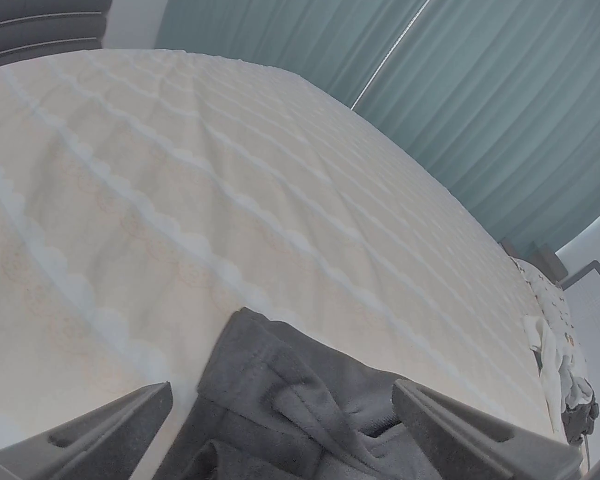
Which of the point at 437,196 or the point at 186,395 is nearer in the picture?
the point at 186,395

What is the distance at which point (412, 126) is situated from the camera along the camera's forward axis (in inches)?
50.95

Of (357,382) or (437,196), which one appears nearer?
(357,382)

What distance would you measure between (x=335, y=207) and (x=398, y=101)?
132.0 cm

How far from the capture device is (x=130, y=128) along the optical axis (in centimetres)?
21.0

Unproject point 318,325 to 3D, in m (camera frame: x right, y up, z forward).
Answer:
(0.014, -0.064, 0.172)

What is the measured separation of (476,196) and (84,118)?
1.776m

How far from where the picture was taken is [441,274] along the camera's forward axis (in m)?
0.359

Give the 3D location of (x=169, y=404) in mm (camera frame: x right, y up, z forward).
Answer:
(-55, -69, 78)

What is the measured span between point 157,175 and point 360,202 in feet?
0.891

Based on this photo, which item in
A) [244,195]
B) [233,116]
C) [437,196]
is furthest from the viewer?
[437,196]

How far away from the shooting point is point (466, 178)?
131.5cm

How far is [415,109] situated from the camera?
1.238 meters

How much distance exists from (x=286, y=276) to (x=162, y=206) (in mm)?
112

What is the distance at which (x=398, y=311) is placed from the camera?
237mm

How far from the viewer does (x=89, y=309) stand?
97mm

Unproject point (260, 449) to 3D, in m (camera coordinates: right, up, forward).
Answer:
(-0.018, -0.102, 0.090)

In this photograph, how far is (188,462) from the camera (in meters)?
0.072

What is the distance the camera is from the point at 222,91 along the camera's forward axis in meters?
0.408

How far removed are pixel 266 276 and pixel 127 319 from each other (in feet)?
0.325

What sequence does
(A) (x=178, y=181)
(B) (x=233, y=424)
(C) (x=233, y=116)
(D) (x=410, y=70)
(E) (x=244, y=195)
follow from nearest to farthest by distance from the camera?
(B) (x=233, y=424) < (A) (x=178, y=181) < (E) (x=244, y=195) < (C) (x=233, y=116) < (D) (x=410, y=70)

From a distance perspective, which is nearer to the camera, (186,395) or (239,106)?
(186,395)

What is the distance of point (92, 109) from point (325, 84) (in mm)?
1434
